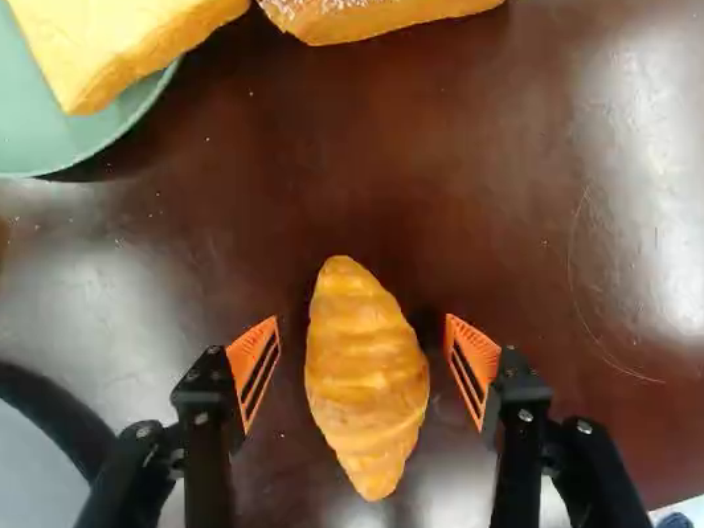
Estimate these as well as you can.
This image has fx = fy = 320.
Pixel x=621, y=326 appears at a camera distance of 17.6 centimeters.
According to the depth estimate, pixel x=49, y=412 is 22.7 centimeters from the camera.
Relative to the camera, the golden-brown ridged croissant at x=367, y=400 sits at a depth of 15.3 centimeters.
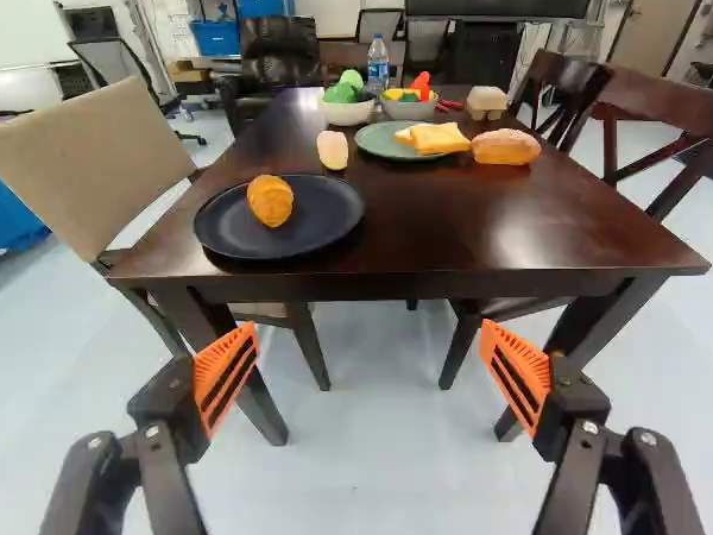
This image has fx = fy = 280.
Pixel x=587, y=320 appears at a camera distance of 47.6 centimeters.
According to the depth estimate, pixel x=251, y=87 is 263.4 centimeters from the camera.
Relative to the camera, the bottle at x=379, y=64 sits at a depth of 78.2 centimeters.
